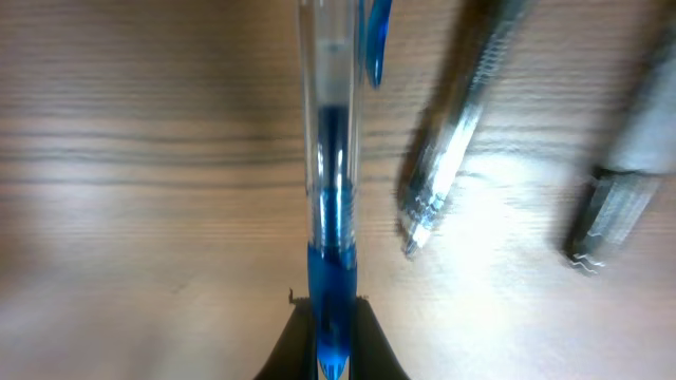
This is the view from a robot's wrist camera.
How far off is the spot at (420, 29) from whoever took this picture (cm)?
9.4 cm.
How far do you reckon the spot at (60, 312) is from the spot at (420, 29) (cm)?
22.7 cm.
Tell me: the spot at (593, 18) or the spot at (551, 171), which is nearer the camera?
The spot at (593, 18).
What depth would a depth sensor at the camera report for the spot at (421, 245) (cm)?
14.5 cm.
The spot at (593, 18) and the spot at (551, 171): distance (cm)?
5.0 cm.
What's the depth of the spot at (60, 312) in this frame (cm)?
18.7 cm.
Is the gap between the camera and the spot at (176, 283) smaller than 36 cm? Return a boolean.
True
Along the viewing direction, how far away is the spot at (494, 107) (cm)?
10.7 cm.
